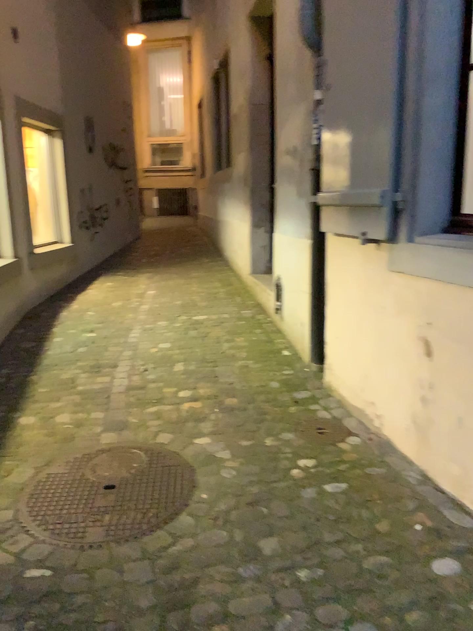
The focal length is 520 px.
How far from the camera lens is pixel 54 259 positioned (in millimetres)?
4895

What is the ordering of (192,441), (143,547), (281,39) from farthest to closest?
(281,39)
(192,441)
(143,547)

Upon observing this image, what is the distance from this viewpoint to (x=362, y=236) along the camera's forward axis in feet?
7.92

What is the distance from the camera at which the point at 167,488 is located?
7.04 feet

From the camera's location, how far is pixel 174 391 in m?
3.04

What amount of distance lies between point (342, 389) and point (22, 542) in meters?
1.72

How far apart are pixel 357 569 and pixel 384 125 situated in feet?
5.55

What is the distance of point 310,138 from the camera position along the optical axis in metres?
3.44

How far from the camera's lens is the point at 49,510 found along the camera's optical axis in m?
2.03

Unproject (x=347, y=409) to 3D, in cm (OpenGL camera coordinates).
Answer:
(60, -54, -279)

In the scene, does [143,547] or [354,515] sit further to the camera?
[354,515]

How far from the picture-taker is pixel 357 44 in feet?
7.48

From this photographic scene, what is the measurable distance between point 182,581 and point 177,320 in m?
2.72

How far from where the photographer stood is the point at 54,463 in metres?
2.35

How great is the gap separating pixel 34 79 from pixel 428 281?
3.87 metres

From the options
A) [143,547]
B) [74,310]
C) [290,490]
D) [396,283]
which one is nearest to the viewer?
[143,547]

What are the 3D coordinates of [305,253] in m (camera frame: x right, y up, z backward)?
(0.48, 0.38, -3.61)

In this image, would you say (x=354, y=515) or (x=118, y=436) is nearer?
(x=354, y=515)

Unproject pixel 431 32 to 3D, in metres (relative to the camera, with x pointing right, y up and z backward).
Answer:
(0.75, 1.06, -2.00)

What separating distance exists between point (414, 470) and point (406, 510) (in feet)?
0.91

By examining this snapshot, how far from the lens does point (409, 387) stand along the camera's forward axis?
2.27 m

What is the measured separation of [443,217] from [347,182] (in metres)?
0.51

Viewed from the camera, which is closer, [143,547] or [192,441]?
[143,547]
